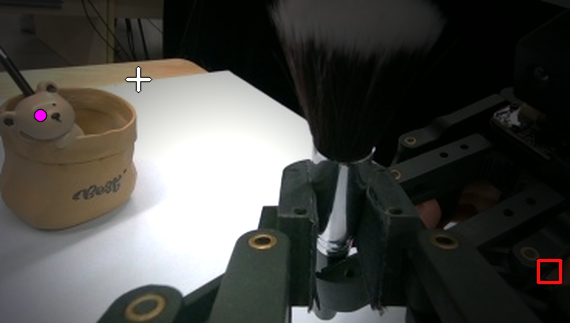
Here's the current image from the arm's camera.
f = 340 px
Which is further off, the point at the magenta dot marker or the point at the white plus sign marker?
The point at the white plus sign marker.

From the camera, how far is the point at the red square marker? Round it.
4 in.

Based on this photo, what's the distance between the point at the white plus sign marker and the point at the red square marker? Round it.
21 in.

